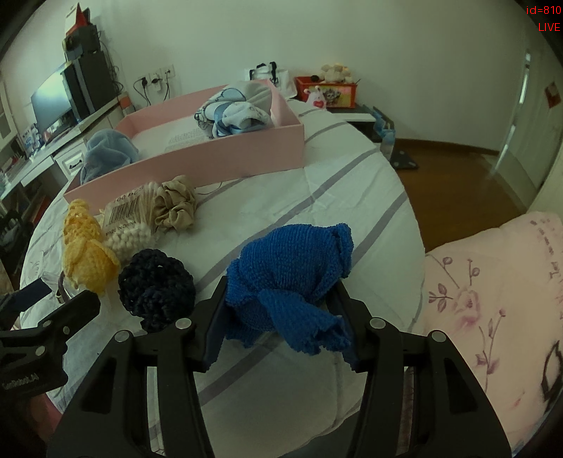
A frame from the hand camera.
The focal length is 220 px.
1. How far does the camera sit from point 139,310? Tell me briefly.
4.1 in.
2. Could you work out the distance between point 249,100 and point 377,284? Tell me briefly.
approx 8.0 in
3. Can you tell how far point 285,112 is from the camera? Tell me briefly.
It's 8.6 in away.
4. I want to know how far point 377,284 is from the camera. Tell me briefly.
Roughly 4.9 in from the viewpoint.
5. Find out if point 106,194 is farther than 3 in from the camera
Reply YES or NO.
YES
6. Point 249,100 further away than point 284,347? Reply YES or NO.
YES
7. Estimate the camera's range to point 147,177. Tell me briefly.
6.8 in from the camera.
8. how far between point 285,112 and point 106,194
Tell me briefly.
Estimated: 8.4 in.
